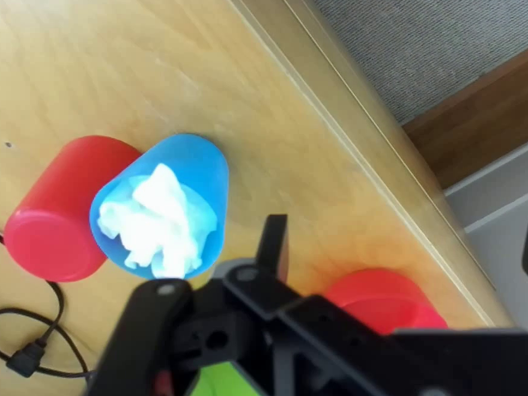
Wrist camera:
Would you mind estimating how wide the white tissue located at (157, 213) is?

6.5cm.

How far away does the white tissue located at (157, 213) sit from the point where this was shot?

24.0cm.

